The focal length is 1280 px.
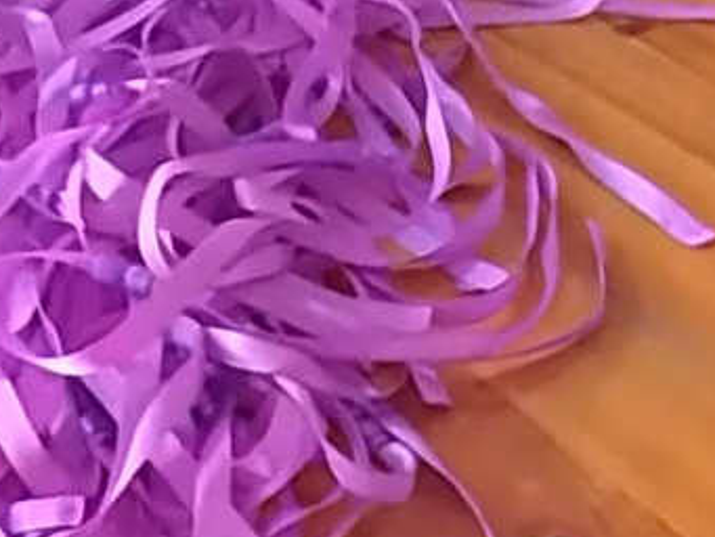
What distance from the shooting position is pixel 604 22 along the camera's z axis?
511 mm

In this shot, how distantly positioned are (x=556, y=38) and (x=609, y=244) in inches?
4.71

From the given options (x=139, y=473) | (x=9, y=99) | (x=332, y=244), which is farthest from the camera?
(x=9, y=99)

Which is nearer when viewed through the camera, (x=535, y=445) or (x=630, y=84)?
(x=535, y=445)

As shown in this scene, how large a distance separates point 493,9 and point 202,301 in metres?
0.20

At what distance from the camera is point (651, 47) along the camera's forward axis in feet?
1.65

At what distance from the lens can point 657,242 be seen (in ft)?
1.40

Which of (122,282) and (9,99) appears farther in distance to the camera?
(9,99)

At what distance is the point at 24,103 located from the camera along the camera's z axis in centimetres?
46.5

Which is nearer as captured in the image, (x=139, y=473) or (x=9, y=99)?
(x=139, y=473)

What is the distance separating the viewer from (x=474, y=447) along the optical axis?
0.39 m

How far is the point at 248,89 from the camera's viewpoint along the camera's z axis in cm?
48.2

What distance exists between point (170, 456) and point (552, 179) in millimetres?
165

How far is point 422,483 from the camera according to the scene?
37.0 centimetres

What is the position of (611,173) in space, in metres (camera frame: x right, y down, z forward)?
(0.091, -0.034, 0.452)

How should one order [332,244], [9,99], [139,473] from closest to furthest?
[139,473] < [332,244] < [9,99]

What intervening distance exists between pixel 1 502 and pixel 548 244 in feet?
0.60

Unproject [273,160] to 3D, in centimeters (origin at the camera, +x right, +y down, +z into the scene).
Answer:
(-2.8, -3.7, 43.7)

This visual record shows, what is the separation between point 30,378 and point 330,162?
0.12m

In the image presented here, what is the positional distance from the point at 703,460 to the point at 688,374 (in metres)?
0.03

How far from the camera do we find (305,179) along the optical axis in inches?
17.42

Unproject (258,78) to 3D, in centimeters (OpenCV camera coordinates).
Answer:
(-3.7, -7.2, 48.4)

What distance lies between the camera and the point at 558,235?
0.43 meters
